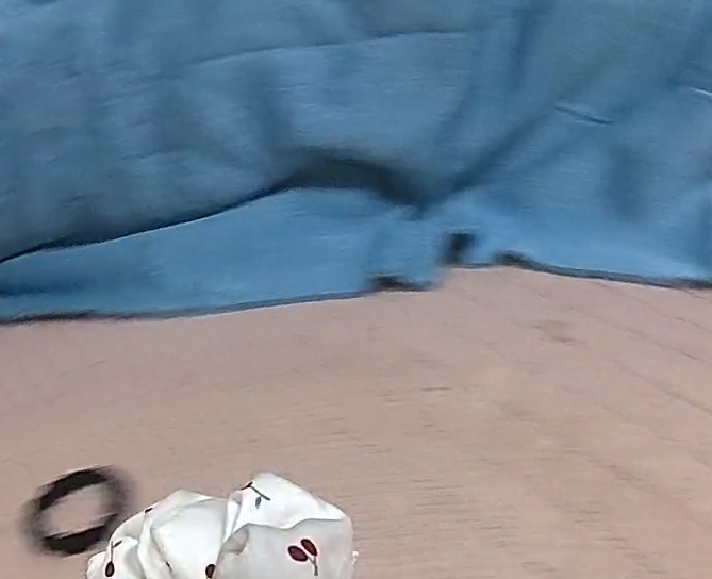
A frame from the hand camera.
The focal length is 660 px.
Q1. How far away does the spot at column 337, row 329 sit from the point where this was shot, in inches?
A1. 16.2 inches

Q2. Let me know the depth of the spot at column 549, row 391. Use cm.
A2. 34.3 centimeters

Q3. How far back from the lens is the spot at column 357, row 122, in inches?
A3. 17.7 inches

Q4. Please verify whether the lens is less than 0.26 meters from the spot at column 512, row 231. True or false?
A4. false

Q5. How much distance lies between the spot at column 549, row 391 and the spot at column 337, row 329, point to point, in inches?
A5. 5.4 inches

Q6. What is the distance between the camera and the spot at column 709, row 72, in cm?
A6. 42.8 centimeters

